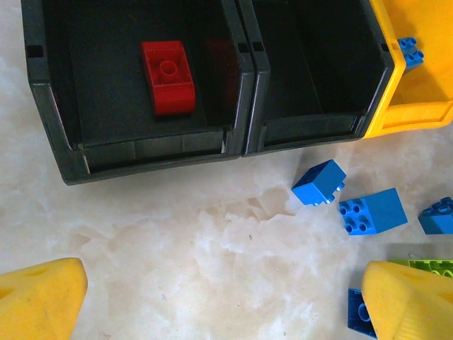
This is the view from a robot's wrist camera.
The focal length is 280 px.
Left or right: which way does the blue brick seen at [323, 180] travel to reach the yellow-orange bin seen at [400, 113] in this shot?
Right
which direction does the end black bin seen at [87, 78] need to be dragged to reach the blue brick seen at [323, 180], right or left?
Right
Is the blue brick seen at [323, 180] too wide to fit in a gripper that opens to 60 millimetres?
No
